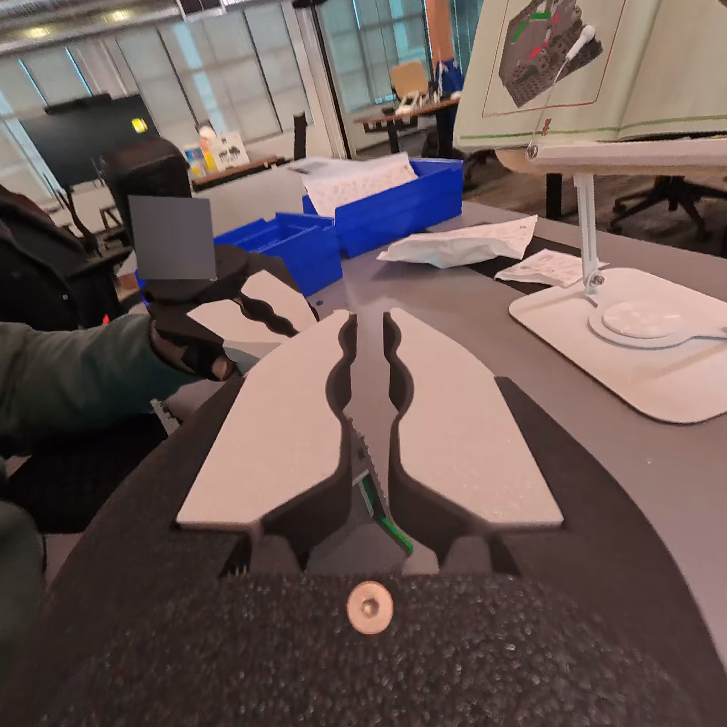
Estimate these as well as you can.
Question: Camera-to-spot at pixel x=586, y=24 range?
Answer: As far as I can tell, the spot at pixel x=586, y=24 is 292 mm from the camera.

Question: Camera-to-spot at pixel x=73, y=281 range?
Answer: As far as I can tell, the spot at pixel x=73, y=281 is 1118 mm from the camera.

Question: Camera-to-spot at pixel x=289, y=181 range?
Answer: As far as I can tell, the spot at pixel x=289, y=181 is 1419 mm from the camera.

